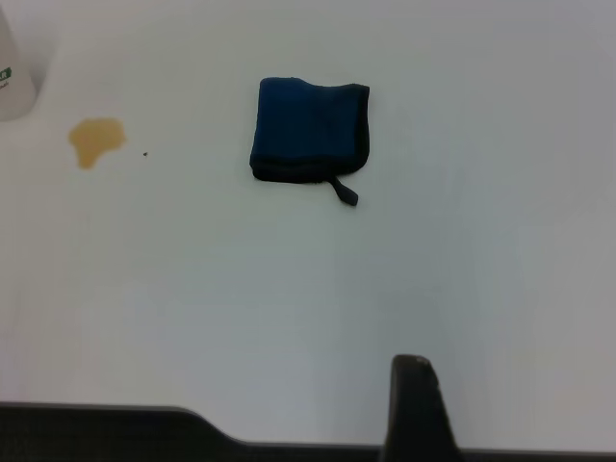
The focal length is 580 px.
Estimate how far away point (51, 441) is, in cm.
44.4
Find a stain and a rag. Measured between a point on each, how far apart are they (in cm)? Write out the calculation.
Stain: pixel (94, 141), depth ≈ 58.2 cm
Rag: pixel (308, 141), depth ≈ 55.9 cm
Offset in the image plane ≈ 21.1 cm
Depth offset = 58.2 − 55.9 = 2.3 cm
Distance = √(offset in the image plane² + depth offset²) = √(21.1² + 2.3²) = 21.2 cm
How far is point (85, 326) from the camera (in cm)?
48.9
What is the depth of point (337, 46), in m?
0.637
